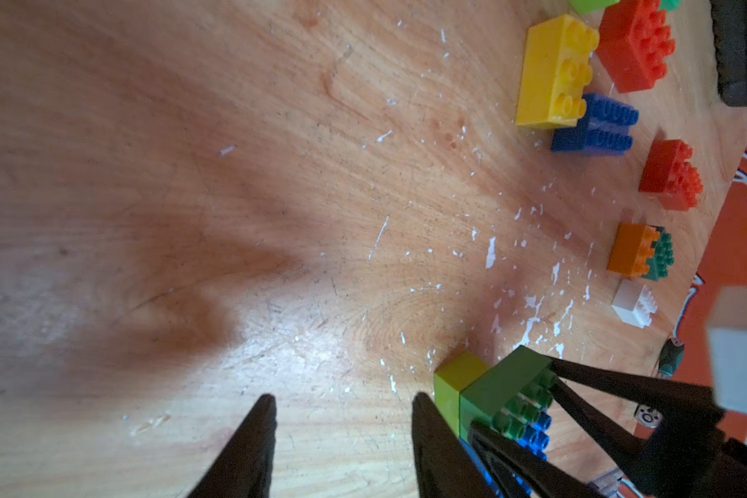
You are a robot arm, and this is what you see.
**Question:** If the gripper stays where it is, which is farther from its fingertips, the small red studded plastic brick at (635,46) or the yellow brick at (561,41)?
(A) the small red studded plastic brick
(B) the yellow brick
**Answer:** A

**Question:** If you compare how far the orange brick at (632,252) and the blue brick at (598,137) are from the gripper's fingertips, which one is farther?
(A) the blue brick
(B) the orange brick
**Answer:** B

